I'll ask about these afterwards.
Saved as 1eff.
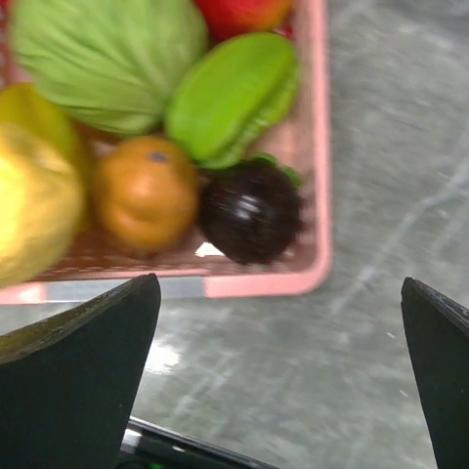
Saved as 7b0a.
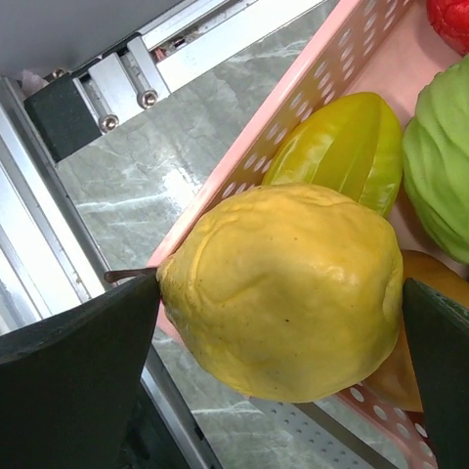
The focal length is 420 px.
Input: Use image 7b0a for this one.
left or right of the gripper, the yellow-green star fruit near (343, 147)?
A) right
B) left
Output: A
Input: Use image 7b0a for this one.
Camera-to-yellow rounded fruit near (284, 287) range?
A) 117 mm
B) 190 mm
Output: A
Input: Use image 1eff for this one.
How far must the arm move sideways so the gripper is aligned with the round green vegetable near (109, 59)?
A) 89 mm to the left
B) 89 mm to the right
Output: A
